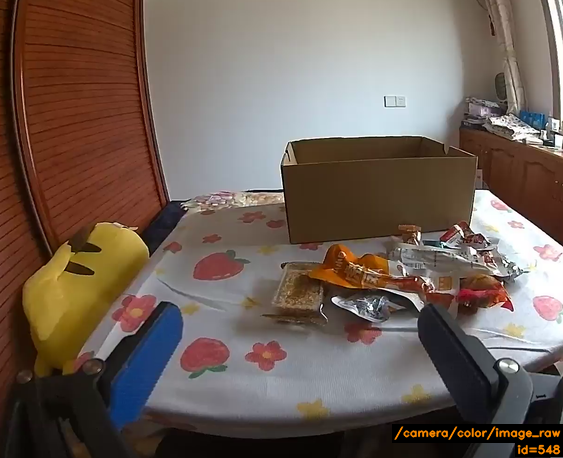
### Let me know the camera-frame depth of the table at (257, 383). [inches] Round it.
8

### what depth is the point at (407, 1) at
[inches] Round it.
57

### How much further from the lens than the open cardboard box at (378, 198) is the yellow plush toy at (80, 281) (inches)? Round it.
5

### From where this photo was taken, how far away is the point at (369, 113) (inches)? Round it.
74

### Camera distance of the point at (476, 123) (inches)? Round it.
64

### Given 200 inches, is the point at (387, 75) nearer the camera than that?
Yes.

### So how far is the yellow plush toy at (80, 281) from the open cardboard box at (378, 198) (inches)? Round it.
24

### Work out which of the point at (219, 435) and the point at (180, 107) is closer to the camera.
point at (219, 435)

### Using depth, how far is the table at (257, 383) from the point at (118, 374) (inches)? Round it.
7

